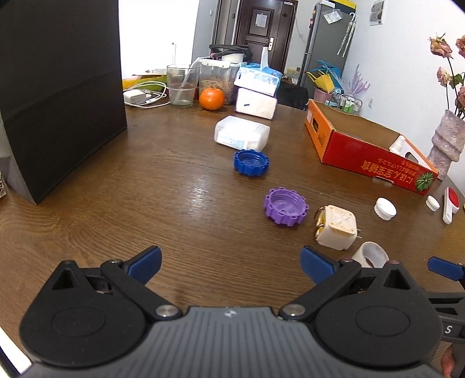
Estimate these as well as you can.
Q1. The red cardboard box at (375, 162) stays put; if you carried the white plastic container at (241, 136) there, would you move it right or left across the image?
A1. Right.

Q2. Is the blue cap at (251, 162) less broad than 2.2 cm?
A2. Nope.

Q3. Given the location of the white plastic container at (241, 136), what camera-frame translation (left/right, up/down, forward/back) would bring the black paper bag at (58, 96) to it? No need to be exact.
A3. 26 cm to the right, 4 cm down, 15 cm forward.

Q4. For the cream plug adapter to end up at the black paper bag at (58, 96), does it shift right or left?
A4. Left.

Q5. With the black paper bag at (58, 96) as the reference, is the blue cap at (251, 162) to its left or right in the image?
A5. Right.

Q6. To land on the cream plug adapter, should the black paper bag at (58, 96) move up or down on screen?
A6. Down.

